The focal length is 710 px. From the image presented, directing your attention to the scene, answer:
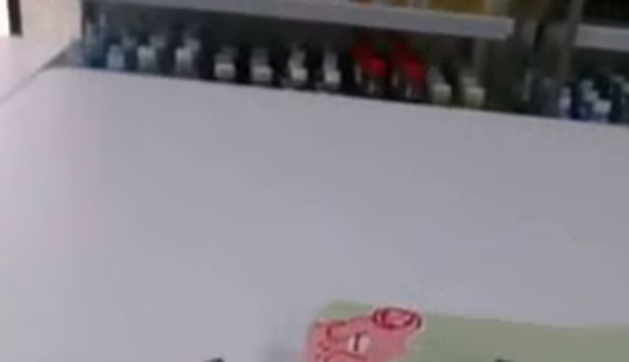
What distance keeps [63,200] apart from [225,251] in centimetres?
10.2

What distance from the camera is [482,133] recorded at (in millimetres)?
551

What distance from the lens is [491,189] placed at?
18.23 inches

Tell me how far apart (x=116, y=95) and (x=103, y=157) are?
0.111 m

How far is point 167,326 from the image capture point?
1.000 ft

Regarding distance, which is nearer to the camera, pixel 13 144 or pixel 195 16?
pixel 13 144

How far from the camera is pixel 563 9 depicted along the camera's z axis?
1.263m

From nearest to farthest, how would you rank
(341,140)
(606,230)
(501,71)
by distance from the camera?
(606,230), (341,140), (501,71)

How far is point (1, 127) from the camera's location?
0.467m

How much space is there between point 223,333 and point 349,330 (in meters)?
0.055

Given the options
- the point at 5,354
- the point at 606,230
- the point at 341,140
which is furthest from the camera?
the point at 341,140

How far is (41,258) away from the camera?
13.33 inches

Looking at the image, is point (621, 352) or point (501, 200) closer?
point (621, 352)

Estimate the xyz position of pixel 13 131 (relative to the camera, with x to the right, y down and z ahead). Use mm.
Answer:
(-198, -32, 465)

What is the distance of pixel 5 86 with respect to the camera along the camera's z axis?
535 mm

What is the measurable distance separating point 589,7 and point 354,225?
1.152 m

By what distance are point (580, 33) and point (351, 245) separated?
1133 millimetres

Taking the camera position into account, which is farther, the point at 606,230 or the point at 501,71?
the point at 501,71

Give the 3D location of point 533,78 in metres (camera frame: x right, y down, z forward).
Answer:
(0.407, -0.190, 1.319)

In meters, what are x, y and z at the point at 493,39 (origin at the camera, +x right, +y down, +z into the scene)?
(0.370, -0.291, 1.475)

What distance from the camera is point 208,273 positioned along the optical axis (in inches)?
13.51

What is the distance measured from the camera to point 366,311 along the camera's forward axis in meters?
0.319

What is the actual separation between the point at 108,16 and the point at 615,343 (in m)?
1.509
